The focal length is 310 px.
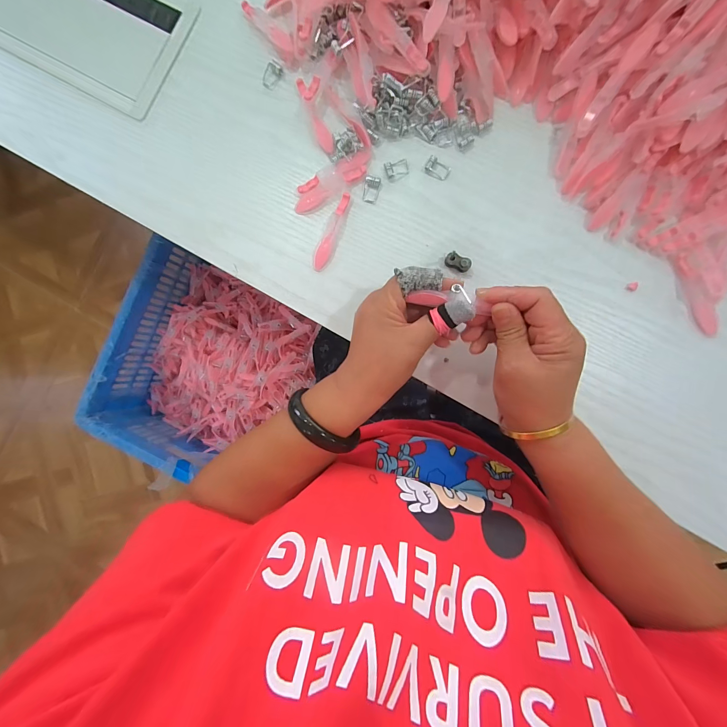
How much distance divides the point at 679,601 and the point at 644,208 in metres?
0.306

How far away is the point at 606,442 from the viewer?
0.287m

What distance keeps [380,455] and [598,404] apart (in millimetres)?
211

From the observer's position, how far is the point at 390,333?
0.231 m

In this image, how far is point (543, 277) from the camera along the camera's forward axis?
29.1 centimetres

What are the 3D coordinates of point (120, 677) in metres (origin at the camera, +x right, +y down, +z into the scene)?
(-0.106, 0.137, 0.137)

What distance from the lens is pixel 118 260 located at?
3.874 feet

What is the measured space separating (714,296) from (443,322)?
0.241m

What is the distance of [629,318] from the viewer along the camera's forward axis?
0.936ft

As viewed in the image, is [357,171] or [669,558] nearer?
[669,558]

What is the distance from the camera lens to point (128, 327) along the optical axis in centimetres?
71.1

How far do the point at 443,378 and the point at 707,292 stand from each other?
0.763 ft

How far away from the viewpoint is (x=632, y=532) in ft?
0.727

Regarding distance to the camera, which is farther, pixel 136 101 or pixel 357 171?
pixel 136 101

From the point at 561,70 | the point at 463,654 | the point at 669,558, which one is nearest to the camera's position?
the point at 463,654

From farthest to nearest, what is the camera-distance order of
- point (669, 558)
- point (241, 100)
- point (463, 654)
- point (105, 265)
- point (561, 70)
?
1. point (105, 265)
2. point (241, 100)
3. point (561, 70)
4. point (669, 558)
5. point (463, 654)

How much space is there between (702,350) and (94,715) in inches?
18.17

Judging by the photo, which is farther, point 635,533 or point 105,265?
point 105,265

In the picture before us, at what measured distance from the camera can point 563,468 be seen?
22.5cm

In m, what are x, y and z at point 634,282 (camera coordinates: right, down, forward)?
(0.244, -0.073, 0.283)

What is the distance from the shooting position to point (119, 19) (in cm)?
33.7

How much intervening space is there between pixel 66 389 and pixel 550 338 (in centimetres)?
163.6

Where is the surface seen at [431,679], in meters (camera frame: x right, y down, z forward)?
(0.035, 0.164, 0.164)
